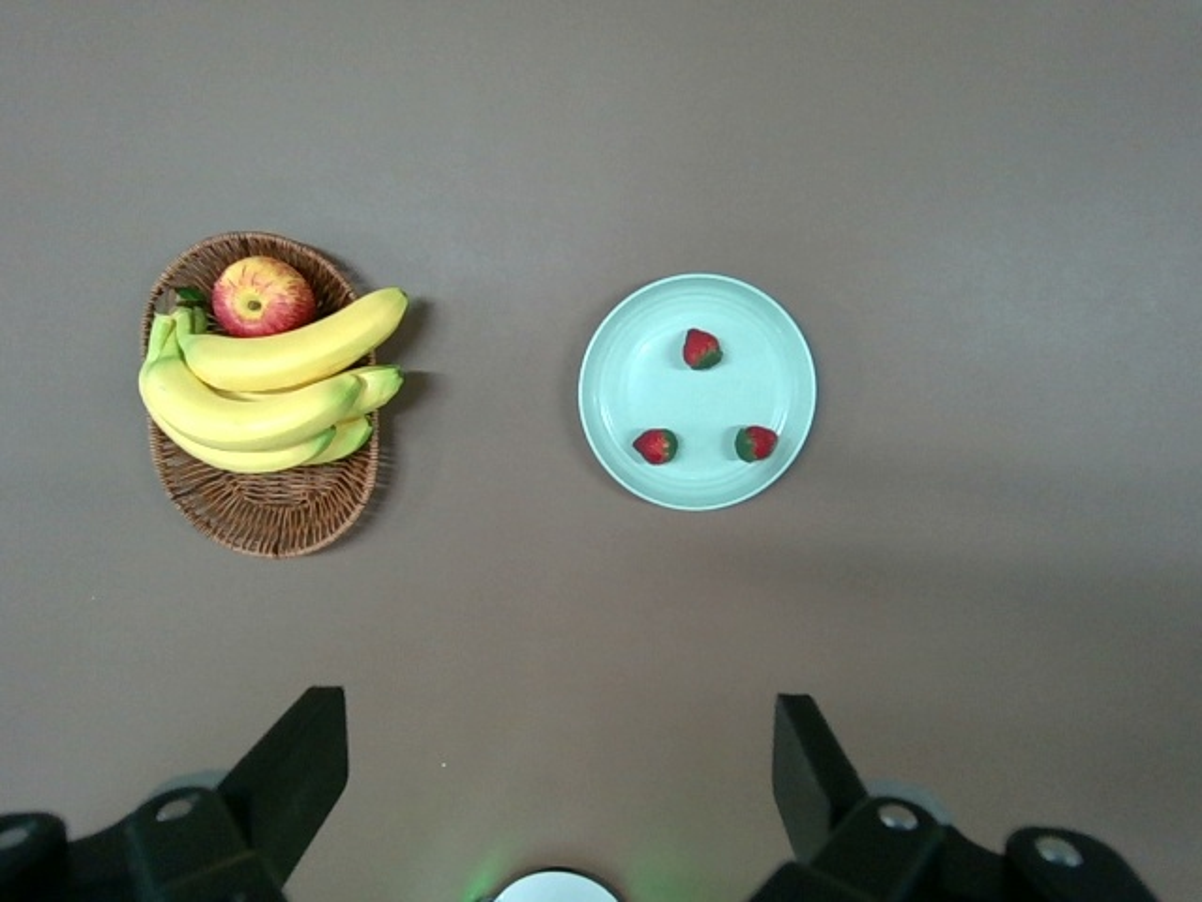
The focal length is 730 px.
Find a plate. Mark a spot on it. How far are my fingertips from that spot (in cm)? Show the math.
Where the fingertips would meet: at (561, 734), depth ≈ 16.4 cm
Plate: at (641, 386), depth ≈ 63.1 cm
Forward = object depth - fingertip depth = 63.1 - 16.4 = 46.7 cm
Right of the fingertips ≈ 4.0 cm
Down from the fingertips ≈ -12.5 cm
Total distance = sqrt(forward^2 + right^2 + down^2) = sqrt(46.7^2 + 4.0^2 + (-12.5)^2) = 48.5 cm
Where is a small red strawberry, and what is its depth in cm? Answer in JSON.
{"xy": [658, 446], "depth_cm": 61.3}
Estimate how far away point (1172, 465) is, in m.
0.625
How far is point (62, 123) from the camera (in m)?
0.619
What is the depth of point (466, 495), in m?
0.660
